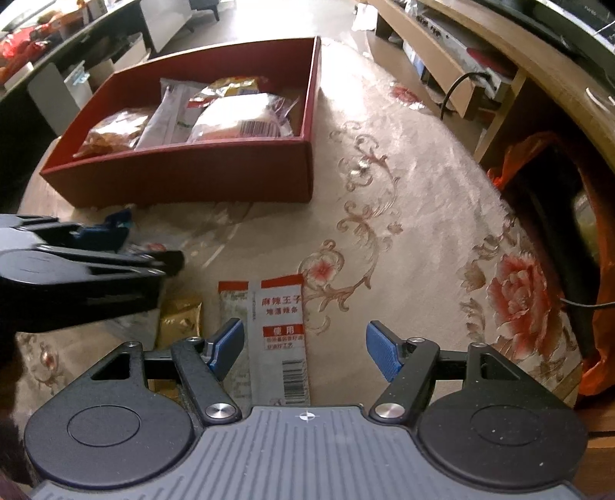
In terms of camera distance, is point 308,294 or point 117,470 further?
point 308,294

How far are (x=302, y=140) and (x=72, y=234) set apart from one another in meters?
0.167

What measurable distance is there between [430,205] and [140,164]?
238mm

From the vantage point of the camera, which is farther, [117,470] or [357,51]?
[357,51]

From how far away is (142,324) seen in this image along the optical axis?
0.598 feet

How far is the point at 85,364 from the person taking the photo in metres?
0.180

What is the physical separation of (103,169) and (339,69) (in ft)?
0.992

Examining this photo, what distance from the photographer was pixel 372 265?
0.207 metres

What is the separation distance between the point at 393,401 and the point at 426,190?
0.212 m

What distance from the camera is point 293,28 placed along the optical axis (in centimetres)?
104.6

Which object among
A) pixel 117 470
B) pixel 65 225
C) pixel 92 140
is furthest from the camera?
pixel 92 140

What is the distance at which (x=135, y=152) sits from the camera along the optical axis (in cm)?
17.8

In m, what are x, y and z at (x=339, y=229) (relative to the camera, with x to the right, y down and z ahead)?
(0.025, -0.024, 0.220)

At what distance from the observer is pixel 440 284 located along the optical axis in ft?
0.650

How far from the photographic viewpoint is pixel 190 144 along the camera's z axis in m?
0.174

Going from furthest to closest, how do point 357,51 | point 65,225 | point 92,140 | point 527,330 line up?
point 357,51 → point 92,140 → point 527,330 → point 65,225

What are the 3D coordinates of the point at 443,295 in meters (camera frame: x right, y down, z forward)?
(0.101, 0.026, 0.195)

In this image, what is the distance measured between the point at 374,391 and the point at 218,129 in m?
0.218

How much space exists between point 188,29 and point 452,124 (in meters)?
1.599

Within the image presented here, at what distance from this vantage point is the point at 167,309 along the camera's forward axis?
0.631 ft

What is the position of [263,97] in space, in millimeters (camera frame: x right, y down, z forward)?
(-36, -137, 212)

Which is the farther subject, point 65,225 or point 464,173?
point 464,173

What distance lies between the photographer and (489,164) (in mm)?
347
